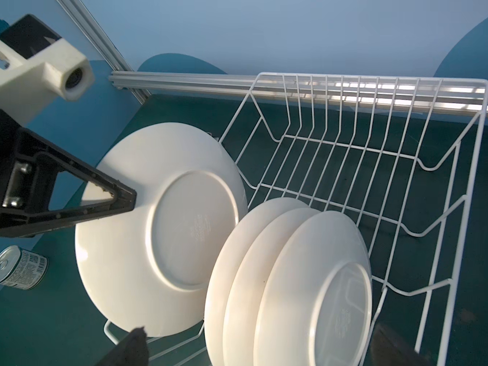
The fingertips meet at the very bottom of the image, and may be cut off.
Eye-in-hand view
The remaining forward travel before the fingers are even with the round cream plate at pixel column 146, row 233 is 4 inches.
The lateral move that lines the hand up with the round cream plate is 3 inches to the left.
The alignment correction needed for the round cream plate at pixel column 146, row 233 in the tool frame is 3 inches to the left and 1 inch down.
